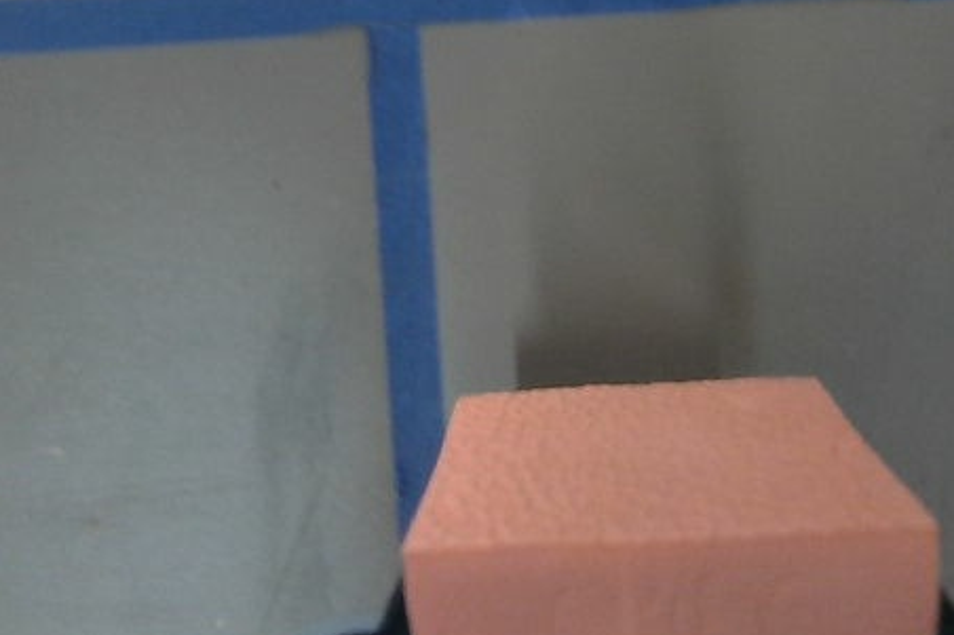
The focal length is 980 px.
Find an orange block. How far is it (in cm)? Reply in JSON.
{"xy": [706, 541], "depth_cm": 10.5}
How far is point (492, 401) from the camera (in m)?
0.149
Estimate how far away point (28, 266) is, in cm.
18.0
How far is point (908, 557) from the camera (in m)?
0.107
